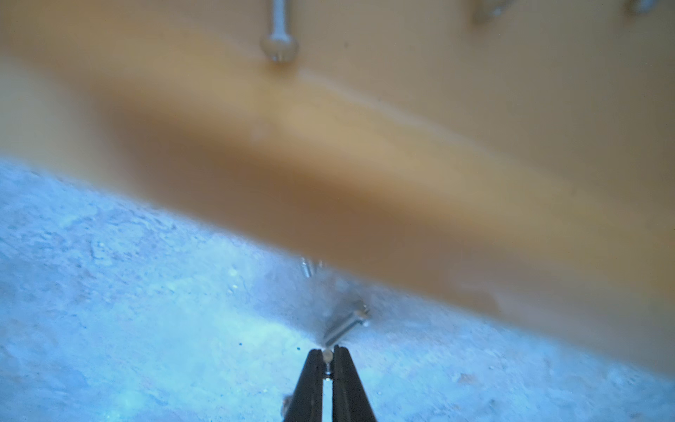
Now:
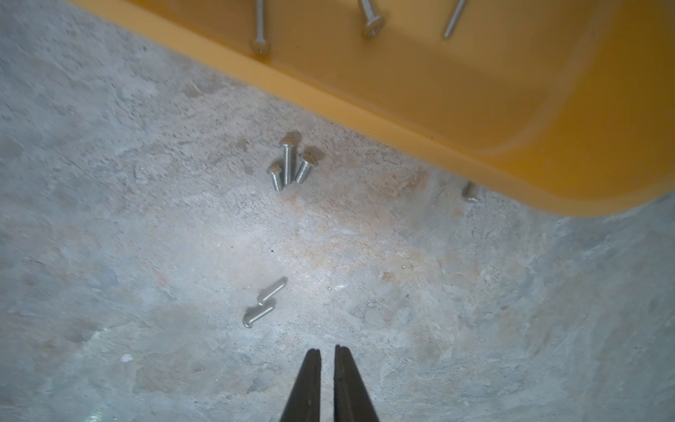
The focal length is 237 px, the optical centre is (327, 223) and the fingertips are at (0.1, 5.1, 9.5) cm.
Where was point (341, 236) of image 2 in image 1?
[401, 330]
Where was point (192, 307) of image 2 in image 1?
[190, 412]
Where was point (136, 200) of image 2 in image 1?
[99, 287]
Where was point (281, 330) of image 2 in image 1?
out of view
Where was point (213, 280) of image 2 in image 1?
[215, 382]
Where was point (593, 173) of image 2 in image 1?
out of view
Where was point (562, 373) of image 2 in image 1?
out of view
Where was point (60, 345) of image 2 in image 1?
out of view
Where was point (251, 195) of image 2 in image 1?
[267, 278]
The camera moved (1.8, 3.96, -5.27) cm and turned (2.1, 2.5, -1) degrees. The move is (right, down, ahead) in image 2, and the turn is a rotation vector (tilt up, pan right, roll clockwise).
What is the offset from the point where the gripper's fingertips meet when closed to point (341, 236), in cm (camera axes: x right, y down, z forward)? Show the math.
Same point in image 1: (401, 330)
Lens distortion: small
With the camera's turn undone = (401, 330) rotated by (-2.1, -2.5, 1) degrees = (389, 340)
Shift in y = 340 − 236 = 104 px
Pixels from centre = 340 − 223 = 117 px
Depth = (focal length × move down − pixels from centre × move ahead) / shift = (237 × 3.96 − 117 × (-5.27)) / 104 = (938.52 − (-616.59)) / 104 = 1555.11 / 104 = 15.0 cm
Right of the camera = (x − centre x) × depth / focal length = (341 − 327) × 15.0 / 237 = 0.9 cm
Down from the camera = (y − centre y) × depth / focal length = (236 − 223) × 15.0 / 237 = 0.8 cm
Offset = (right, down, depth) − fingertips = (0.9, 0.8, 15.0) − (0.1, 5.1, 9.5) = (0.8, -4.3, 5.5) cm
Would the fingertips close on that exact spot? no
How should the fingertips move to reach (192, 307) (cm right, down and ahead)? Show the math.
Same point in image 1: (190, 412)
Lens distortion: small
With the camera's turn undone = (190, 412) rotated by (-2.1, -2.5, 1) degrees = (168, 430)
Shift in y = 430 − 307 = 123 px
Pixels from centre = 430 − 223 = 207 px
Depth = (focal length × move down − pixels from centre × move ahead) / shift = (237 × 3.96 − 207 × (-5.27)) / 123 = (938.52 − (-1090.89)) / 123 = 2029.41 / 123 = 16.5 cm
Right of the camera ≈ -9.4 cm
Down from the camera ≈ 5.5 cm
Offset = (right, down, depth) − fingertips = (-9.4, 5.5, 16.5) − (0.1, 5.1, 9.5) = (-9.5, 0.4, 7.0) cm
Would the fingertips close on that exact spot? no
